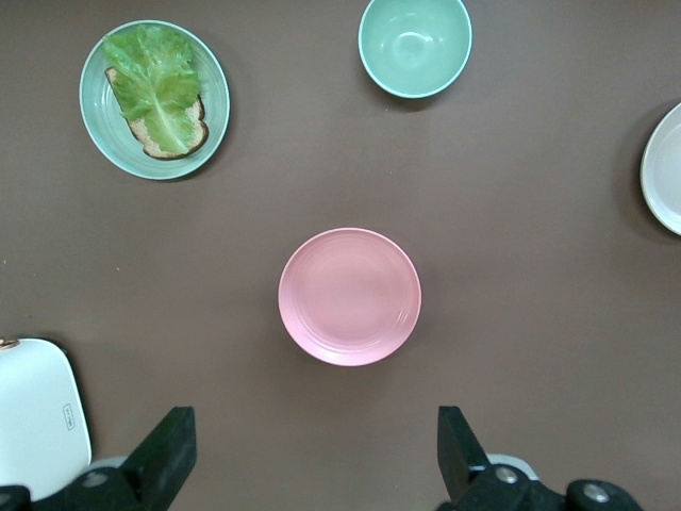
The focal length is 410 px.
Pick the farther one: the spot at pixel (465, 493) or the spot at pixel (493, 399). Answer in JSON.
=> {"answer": "spot at pixel (493, 399)"}
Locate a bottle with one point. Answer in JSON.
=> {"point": null}
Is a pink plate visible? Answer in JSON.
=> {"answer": true}
